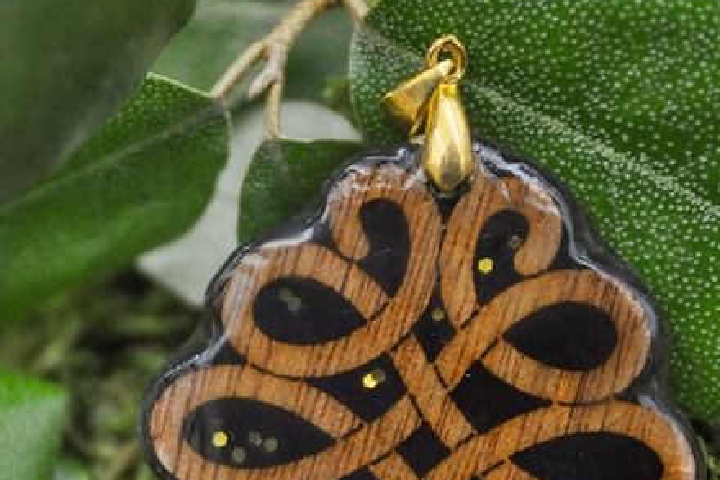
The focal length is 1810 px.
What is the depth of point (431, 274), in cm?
13.7
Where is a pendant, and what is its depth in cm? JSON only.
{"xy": [423, 412], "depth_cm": 13.8}
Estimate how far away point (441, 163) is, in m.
0.14
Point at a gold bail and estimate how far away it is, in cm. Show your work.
Position in the image: (437, 113)
Edges: (431, 45), (445, 192)
Apparent size = √((445 - 431)² + (192 - 45)²) = 148 px
True size ≈ 1.1 cm
Depth = focal length · true size / apparent size = 1810 · 1.1 / 148 = 13.5 cm
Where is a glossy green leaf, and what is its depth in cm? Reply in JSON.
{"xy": [66, 221], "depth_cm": 15.1}
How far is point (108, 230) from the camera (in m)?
0.15
